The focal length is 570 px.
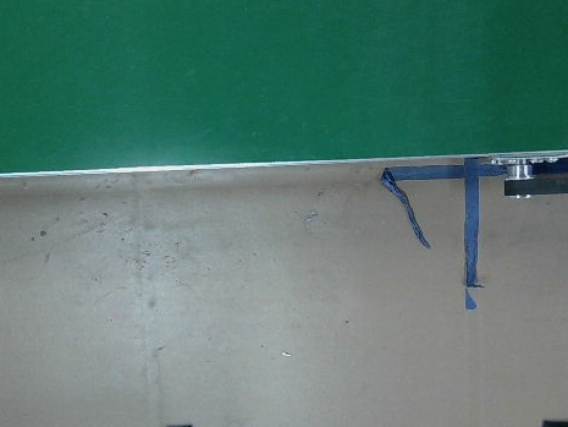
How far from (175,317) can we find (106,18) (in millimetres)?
219

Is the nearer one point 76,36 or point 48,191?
point 76,36

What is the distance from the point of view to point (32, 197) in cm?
45.8

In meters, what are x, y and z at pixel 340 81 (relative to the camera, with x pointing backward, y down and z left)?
(-0.346, -0.080, -0.034)

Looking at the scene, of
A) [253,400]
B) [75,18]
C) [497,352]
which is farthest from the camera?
[253,400]

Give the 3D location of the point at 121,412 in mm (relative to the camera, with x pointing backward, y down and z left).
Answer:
(-458, 159, 129)

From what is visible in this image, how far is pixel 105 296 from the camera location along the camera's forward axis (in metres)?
0.45

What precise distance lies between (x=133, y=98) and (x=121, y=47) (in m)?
0.03

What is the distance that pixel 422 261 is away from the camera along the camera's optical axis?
41.6 cm

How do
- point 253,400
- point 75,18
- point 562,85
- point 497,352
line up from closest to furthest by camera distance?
point 562,85 < point 75,18 < point 497,352 < point 253,400

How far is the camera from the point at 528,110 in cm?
32.9

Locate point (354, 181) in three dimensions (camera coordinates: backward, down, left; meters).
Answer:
(-0.420, -0.024, -0.053)

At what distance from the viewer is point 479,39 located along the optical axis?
13.13 inches

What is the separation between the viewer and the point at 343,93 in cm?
34.6

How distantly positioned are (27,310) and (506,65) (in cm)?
39.7

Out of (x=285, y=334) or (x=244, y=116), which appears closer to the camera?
(x=244, y=116)

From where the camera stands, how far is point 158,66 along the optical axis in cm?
36.3

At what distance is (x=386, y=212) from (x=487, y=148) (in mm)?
104

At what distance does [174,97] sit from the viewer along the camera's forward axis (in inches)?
14.25

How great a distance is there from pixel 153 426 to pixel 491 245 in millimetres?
298

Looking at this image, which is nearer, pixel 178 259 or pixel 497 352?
pixel 497 352

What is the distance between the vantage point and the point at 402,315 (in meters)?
0.42

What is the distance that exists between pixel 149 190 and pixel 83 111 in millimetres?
90
